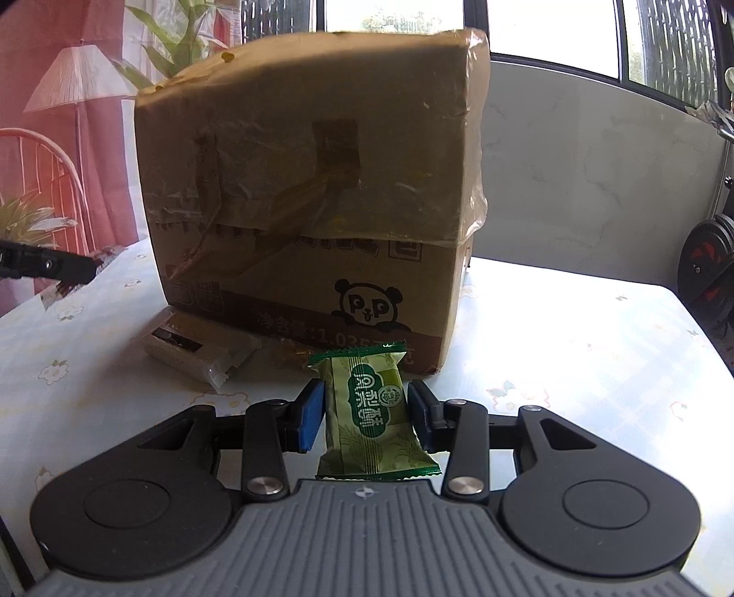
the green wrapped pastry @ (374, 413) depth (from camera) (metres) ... 0.125
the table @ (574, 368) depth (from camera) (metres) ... 0.233
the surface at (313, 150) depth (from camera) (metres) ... 0.186
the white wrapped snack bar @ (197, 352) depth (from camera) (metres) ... 0.232
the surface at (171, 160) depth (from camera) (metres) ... 0.234
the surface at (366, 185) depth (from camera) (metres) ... 0.185
